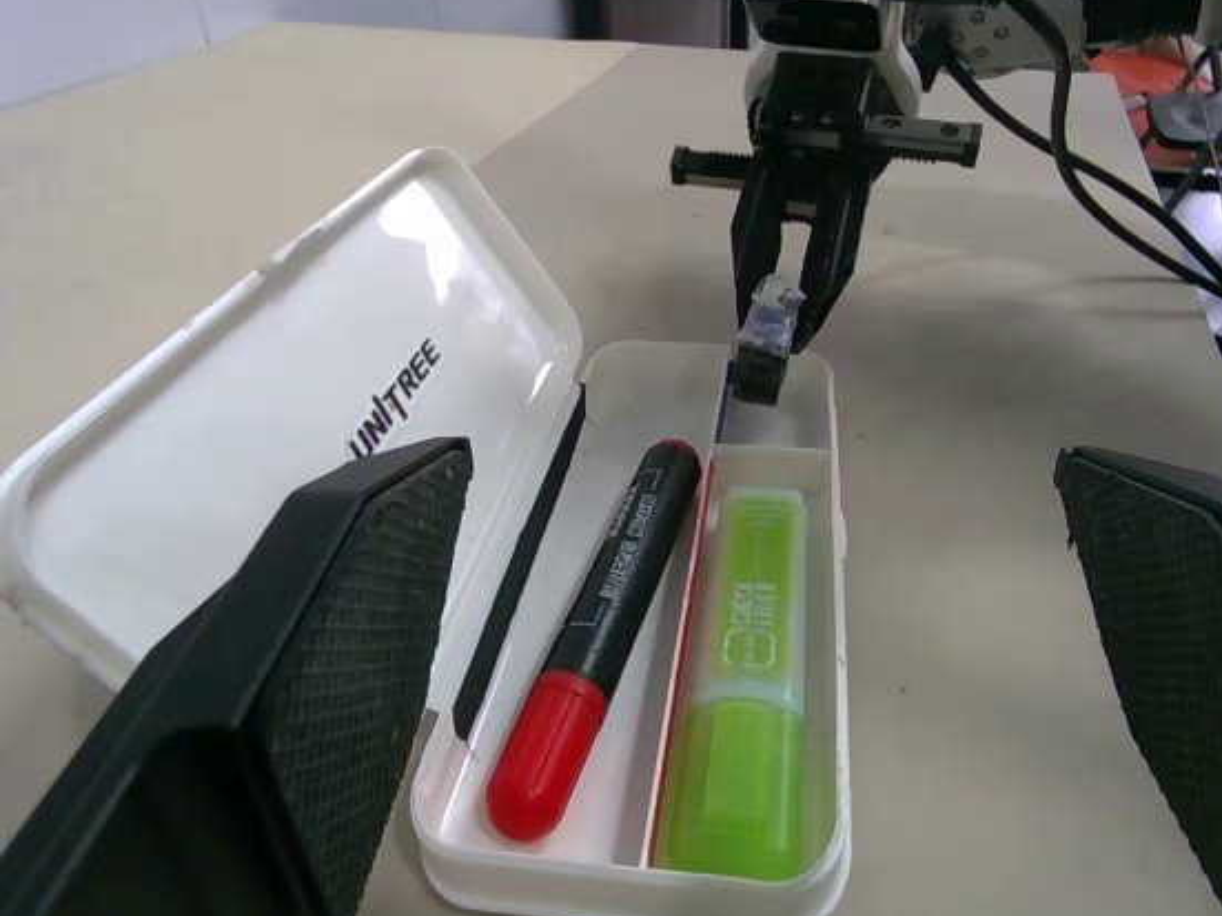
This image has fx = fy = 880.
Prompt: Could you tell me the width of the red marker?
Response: About 0.7 in

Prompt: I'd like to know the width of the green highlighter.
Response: About 1.2 in

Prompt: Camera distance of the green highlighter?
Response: About 7.2 in

